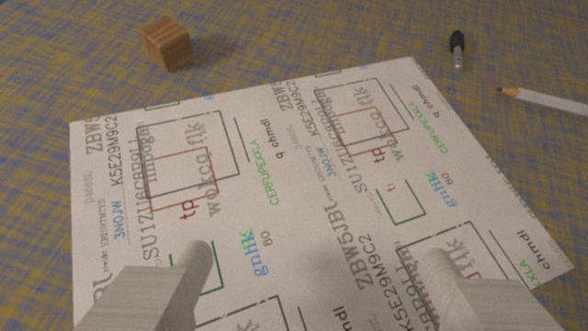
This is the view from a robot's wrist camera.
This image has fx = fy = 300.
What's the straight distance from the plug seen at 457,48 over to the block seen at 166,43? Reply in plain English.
roughly 26.4 centimetres
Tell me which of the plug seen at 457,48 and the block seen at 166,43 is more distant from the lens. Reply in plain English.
The plug, by depth.
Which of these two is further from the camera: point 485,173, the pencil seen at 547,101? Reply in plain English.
I'd go with the pencil seen at 547,101.
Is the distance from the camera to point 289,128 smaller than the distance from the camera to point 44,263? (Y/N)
N.
